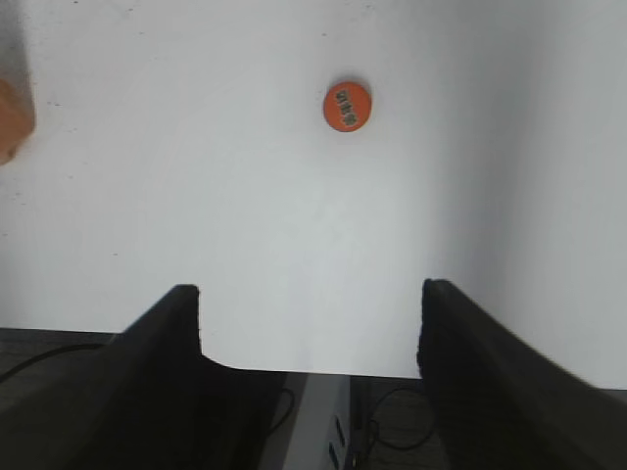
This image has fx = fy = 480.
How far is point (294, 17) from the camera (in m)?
0.28
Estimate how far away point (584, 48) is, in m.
0.26
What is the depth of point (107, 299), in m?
0.34
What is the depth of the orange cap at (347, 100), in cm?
26.9
